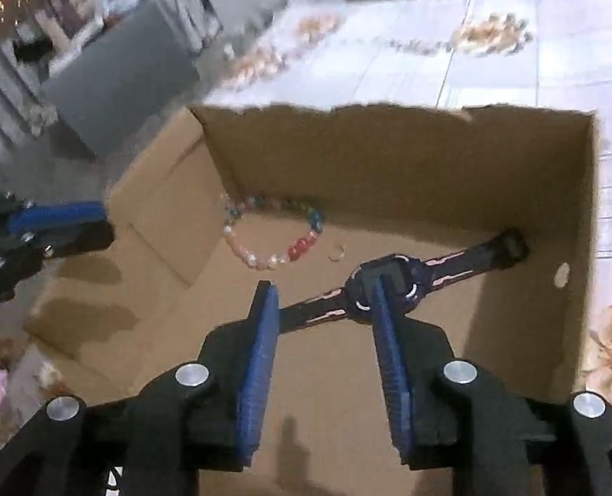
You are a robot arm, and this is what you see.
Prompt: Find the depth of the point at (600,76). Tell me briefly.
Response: From where the picture was taken, the point at (600,76) is about 31.4 centimeters away.

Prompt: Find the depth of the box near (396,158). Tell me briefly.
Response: From where the picture was taken, the box near (396,158) is about 26.8 centimeters away.

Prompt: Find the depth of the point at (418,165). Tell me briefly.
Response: From where the picture was taken, the point at (418,165) is about 26.4 centimeters away.

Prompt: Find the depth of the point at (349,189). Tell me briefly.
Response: From where the picture was taken, the point at (349,189) is about 31.8 centimeters away.

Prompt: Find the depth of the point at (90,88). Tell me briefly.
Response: From where the picture was taken, the point at (90,88) is about 135.4 centimeters away.

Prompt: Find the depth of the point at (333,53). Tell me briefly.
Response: From where the picture was taken, the point at (333,53) is about 51.7 centimeters away.

